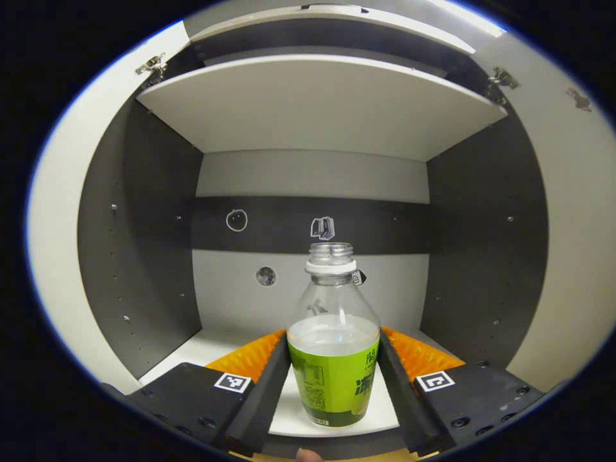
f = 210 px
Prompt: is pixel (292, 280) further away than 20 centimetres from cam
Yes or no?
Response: Yes.

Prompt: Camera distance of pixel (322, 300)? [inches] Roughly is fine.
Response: Its depth is about 5 inches.

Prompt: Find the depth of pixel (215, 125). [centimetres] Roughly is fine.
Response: I'd estimate 27 centimetres.

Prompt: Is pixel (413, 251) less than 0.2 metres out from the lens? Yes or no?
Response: No.

